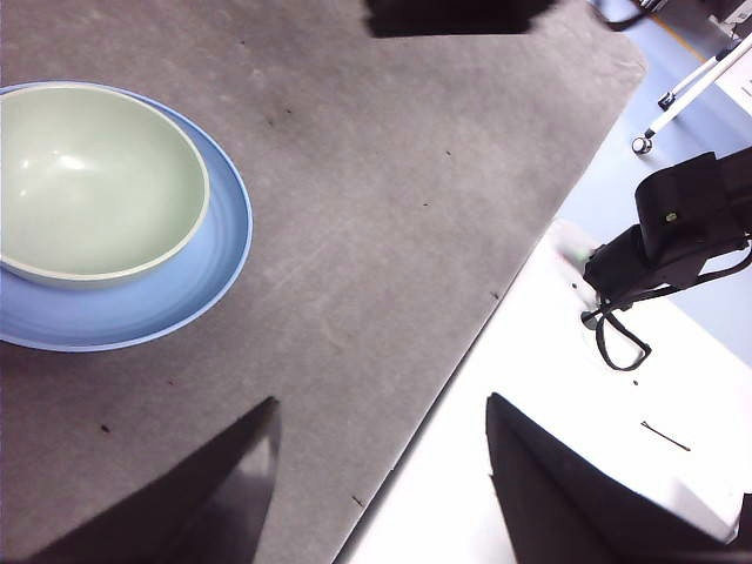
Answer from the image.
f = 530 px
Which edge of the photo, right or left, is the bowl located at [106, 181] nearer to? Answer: left
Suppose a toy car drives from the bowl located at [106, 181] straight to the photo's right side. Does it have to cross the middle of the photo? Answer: yes
